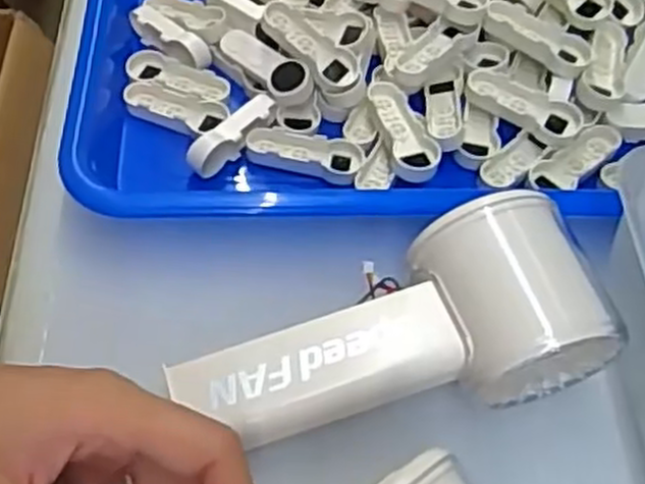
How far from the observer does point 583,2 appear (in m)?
0.377

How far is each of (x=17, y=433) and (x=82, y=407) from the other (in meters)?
0.019

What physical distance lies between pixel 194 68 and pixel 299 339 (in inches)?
5.82

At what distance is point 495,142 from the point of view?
0.353 m

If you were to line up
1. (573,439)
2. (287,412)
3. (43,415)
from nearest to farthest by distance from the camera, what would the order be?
(43,415) < (287,412) < (573,439)

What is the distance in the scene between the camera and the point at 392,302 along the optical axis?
0.913 ft

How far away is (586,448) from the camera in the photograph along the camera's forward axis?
11.68 inches

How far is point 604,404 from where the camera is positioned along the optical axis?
0.306m

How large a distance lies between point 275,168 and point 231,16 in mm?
79

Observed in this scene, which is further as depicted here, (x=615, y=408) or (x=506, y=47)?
(x=506, y=47)

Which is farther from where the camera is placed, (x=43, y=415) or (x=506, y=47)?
(x=506, y=47)

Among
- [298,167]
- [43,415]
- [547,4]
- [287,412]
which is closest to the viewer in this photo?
[43,415]

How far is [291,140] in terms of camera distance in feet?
1.133

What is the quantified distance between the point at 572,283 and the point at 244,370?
0.110 meters

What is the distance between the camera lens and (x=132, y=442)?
225 mm

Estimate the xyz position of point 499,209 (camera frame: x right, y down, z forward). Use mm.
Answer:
(59, -11, 276)

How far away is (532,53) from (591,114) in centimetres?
3.7

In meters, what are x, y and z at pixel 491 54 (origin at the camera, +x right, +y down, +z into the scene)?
(0.077, -0.087, 0.373)

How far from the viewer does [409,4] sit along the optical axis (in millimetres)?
370

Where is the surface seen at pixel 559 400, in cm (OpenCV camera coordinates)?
(8.4, 5.6, 30.3)

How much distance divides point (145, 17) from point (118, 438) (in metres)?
0.215

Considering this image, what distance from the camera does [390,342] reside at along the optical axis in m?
0.272
